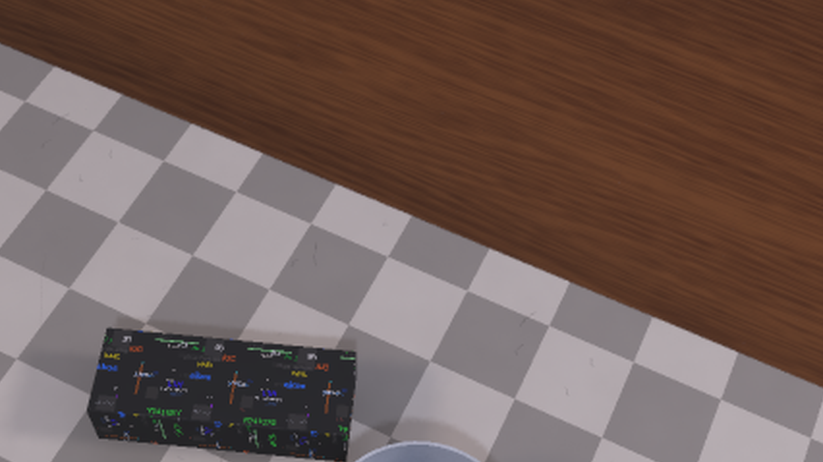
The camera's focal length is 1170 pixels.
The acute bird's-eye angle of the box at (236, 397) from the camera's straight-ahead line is 90 degrees.
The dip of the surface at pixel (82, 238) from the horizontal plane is 0 degrees.
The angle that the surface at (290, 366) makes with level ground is 0 degrees.
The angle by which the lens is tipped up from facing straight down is 34 degrees.
